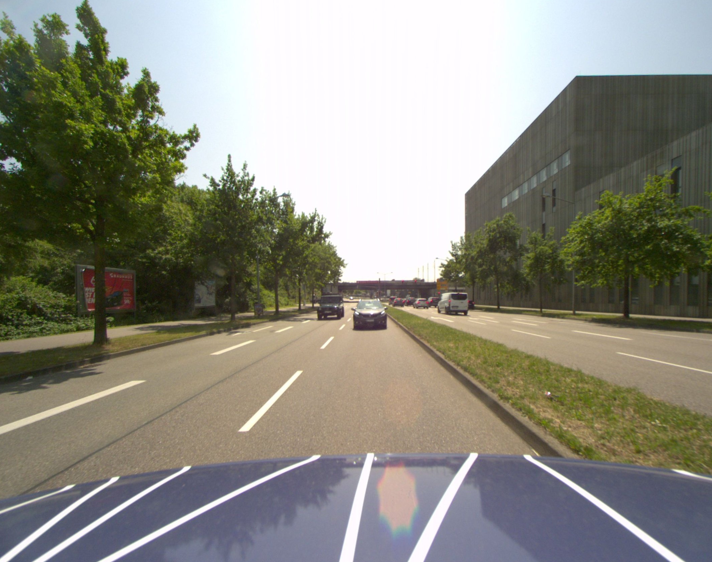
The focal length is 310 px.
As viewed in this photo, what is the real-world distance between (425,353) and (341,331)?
774 cm

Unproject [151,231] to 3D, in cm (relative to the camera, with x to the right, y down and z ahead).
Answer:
(-821, -194, 1292)

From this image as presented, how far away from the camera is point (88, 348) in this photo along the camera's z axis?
403 inches

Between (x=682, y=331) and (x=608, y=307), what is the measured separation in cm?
1749

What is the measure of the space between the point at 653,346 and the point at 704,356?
180cm

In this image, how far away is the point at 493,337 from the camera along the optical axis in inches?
463

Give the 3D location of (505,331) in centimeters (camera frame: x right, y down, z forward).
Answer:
(703, 240, 1391)

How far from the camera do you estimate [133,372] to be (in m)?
7.75

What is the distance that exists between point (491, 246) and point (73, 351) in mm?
38049

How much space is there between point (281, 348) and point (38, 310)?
1473 cm

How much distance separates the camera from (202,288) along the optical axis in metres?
29.4

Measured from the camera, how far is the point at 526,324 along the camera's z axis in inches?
721

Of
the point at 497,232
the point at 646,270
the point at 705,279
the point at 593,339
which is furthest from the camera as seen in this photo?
the point at 497,232

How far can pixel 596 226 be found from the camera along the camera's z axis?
768 inches

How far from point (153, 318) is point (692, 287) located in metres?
39.1

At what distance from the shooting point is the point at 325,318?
2556 cm

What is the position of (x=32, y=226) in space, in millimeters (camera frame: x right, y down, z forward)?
(-9189, -1519, 9318)

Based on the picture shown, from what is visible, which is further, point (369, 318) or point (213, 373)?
point (369, 318)

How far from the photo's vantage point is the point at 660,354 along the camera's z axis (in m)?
8.11

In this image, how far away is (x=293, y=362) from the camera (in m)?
8.17

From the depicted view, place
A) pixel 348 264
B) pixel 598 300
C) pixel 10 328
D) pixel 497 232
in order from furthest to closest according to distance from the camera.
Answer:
pixel 348 264 → pixel 497 232 → pixel 598 300 → pixel 10 328

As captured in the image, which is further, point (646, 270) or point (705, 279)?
point (705, 279)
